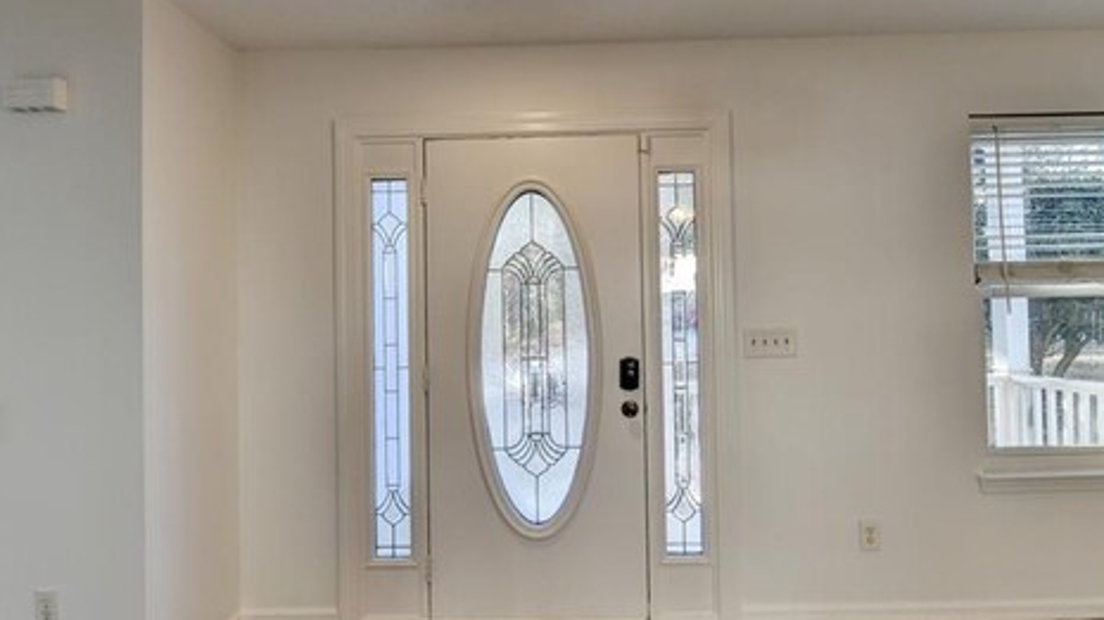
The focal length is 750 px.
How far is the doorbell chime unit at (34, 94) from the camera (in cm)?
246.5
